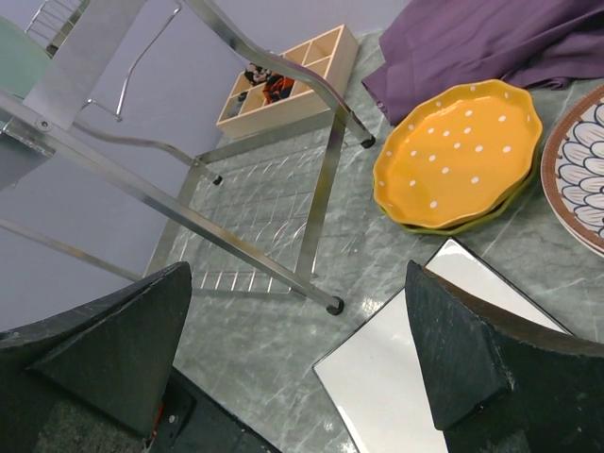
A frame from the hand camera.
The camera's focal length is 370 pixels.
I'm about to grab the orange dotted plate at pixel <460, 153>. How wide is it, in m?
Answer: 0.192 m.
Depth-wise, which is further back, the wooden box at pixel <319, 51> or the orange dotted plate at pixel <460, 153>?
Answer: The wooden box.
